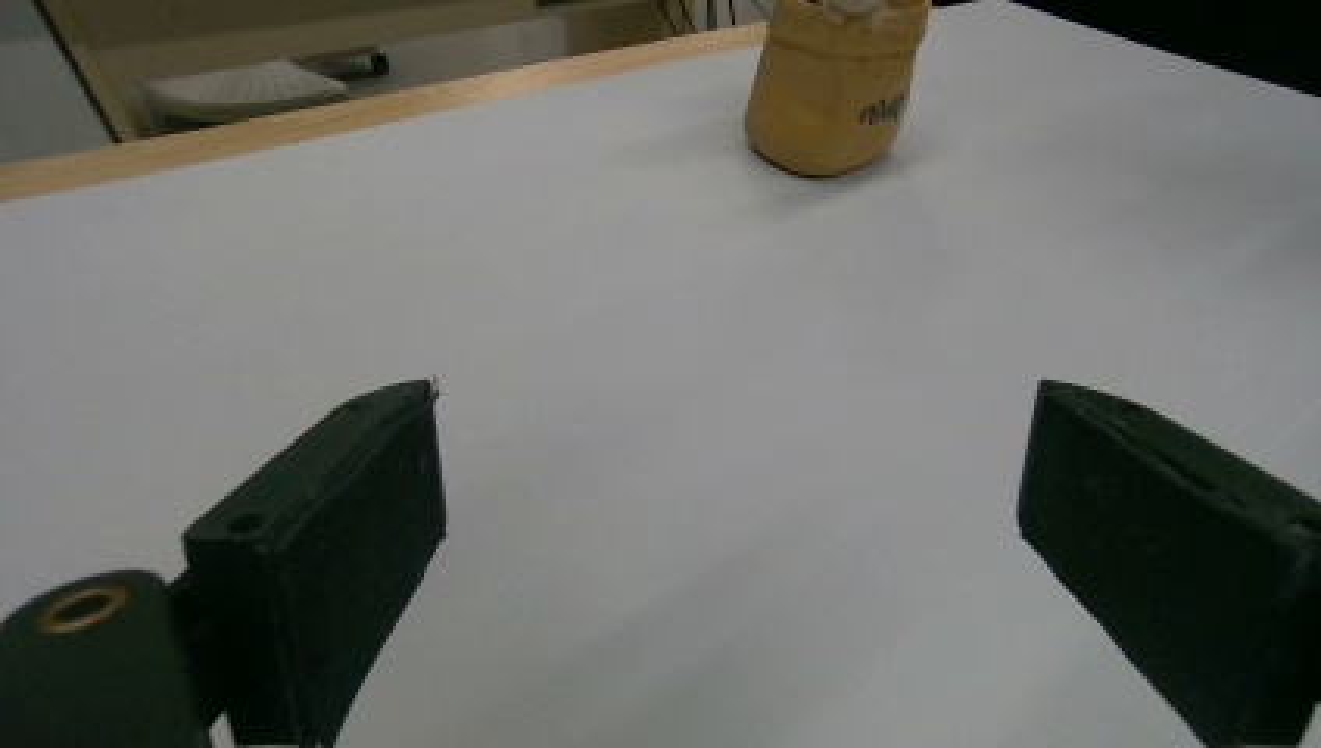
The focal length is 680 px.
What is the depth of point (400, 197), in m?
0.32
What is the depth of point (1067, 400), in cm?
8.6
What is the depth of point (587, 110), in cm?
40.1
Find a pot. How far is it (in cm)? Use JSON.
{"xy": [833, 95], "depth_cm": 31.8}
